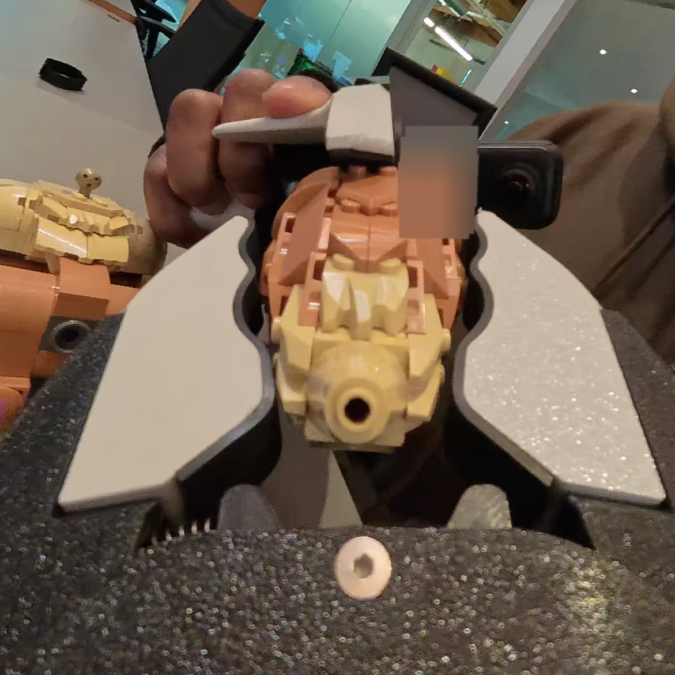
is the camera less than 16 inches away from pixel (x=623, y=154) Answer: yes
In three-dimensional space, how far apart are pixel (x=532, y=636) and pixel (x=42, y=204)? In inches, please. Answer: My estimate is 8 inches.
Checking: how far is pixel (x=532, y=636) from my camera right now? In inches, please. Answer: Depth: 2 inches.
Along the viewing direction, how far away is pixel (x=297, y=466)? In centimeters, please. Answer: Roughly 27 centimeters from the viewpoint.
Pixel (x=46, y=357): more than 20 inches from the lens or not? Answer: no
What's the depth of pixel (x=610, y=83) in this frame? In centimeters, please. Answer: Roughly 170 centimeters.
